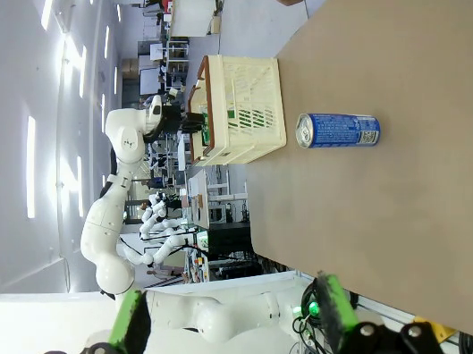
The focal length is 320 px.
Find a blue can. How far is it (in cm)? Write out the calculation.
Pixel: (339, 129)
Opposite edges: (337, 114), (337, 147)
Apparent span = 147 - 114 = 33 px
Real span ≈ 5.0 cm
Distance from the camera = focal length · real span / apparent span = 320 · 5.0 / 33 = 48.5 cm
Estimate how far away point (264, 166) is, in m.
1.020
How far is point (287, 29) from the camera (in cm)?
241.2
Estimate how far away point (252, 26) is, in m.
3.211
